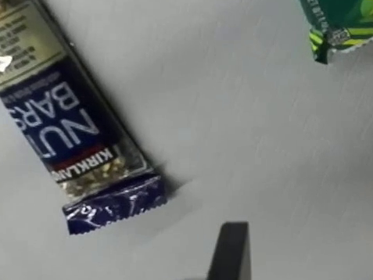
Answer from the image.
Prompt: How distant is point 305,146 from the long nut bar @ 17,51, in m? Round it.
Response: ~0.12 m

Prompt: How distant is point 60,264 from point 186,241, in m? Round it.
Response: ~0.07 m

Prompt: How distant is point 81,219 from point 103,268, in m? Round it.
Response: ~0.05 m

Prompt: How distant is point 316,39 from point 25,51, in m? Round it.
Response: ~0.11 m

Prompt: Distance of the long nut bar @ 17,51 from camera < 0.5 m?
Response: yes

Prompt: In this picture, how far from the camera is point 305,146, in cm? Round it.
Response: Somewhere near 25 cm.

